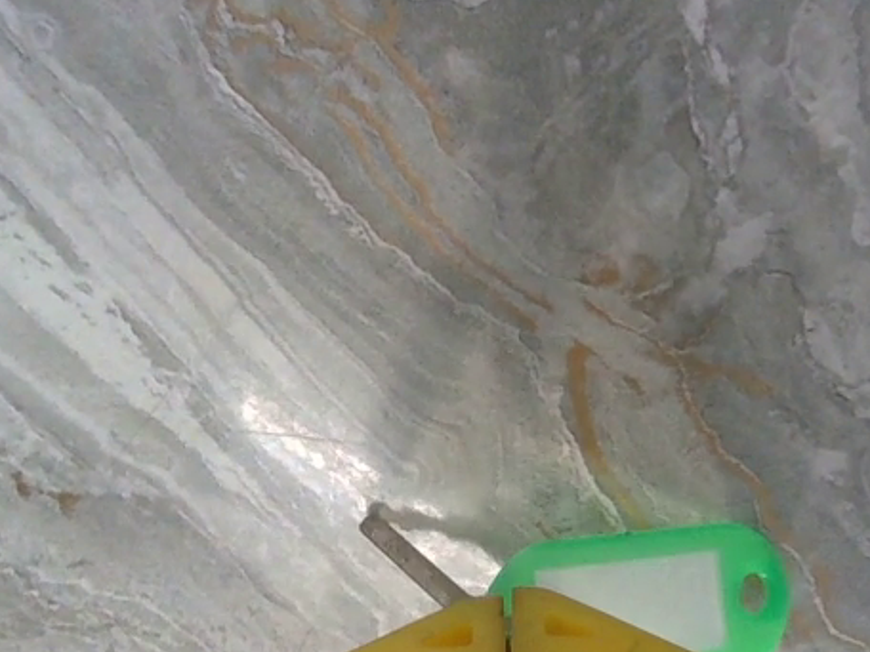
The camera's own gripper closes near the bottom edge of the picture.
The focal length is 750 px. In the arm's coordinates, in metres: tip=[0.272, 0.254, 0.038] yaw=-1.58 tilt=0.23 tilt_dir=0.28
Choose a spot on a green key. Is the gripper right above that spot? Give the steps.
Green key: at (657, 582)
Spot straight below the gripper: (516, 540)
Gap right in the picture ≈ 0.021 m
Gap up in the picture ≈ -0.004 m
Picture right, in the arm's axes = (cos(yaw), sin(yaw)) = (cos(-1.58), sin(-1.58)) = (-0.009, -1.000)
Picture up, in the arm's axes = (-sin(yaw), cos(yaw)) = (1.000, -0.009)
Move = gap right * picture right + gap up * picture up = 0.021 * (-0.009, -1.000) + (-0.004) * (1.000, -0.009) = (-0.004, -0.021) m
Goal = tip + move = (0.272, 0.254) + (-0.004, -0.021) = (0.268, 0.233) m
Distance to move = sqrt((-0.004)^2 + (-0.021)^2) = 0.021 m
Lined up (within 0.02 m)? 0.021 >= 0.02, so no
